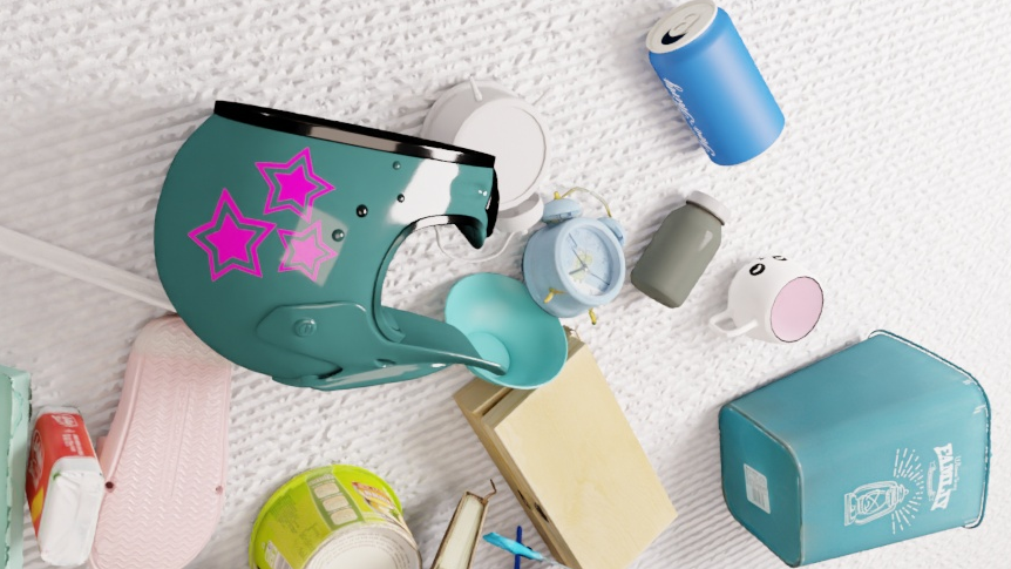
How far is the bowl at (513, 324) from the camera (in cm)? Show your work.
Opposite edges: (445, 321), (560, 322)
True span ≈ 10.4 cm
Span in the image = √((560 - 445)² + (322 - 321)²) = 115 px
Focal length ≈ 1080 px
Distance = focal length × true span / span in the image = 1080 × 10.4 / 115 = 97.7 cm
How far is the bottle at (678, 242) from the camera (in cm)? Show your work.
Opposite edges: (714, 198), (649, 297)
True span ≈ 11.5 cm
Span in the image = √((714 - 649)² + (297 - 198)²) = 118 px
Distance = focal length × true span / span in the image = 1080 × 11.5 / 118 = 105.3 cm
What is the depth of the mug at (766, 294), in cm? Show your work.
Opposite edges: (710, 317), (820, 317)
True span ≈ 11.2 cm
Span in the image = 820 - 710 = 110 px
Distance = focal length × true span / span in the image = 1080 × 11.2 / 110 = 110.0 cm
